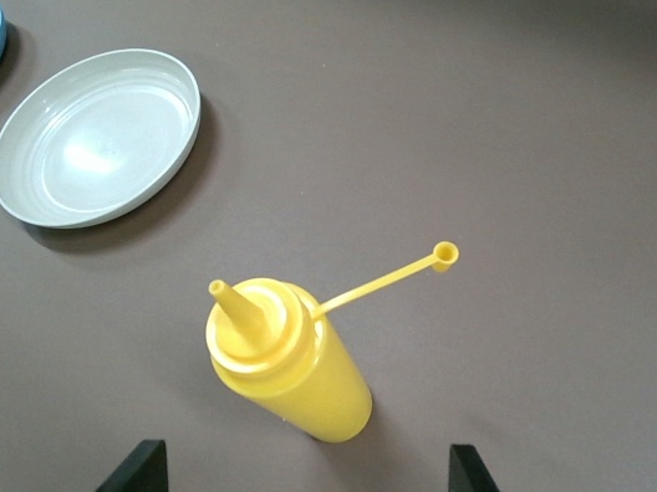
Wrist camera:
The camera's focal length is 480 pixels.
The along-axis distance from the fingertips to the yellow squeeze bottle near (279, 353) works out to 9 mm.
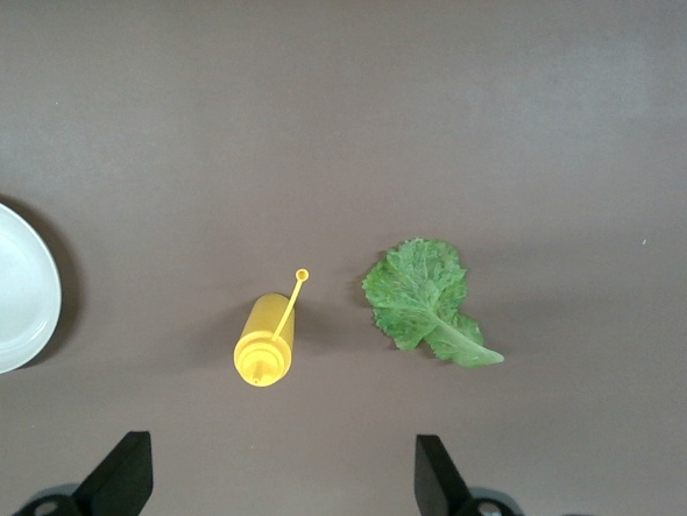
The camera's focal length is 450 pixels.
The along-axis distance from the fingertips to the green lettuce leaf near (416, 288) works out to 326 mm.
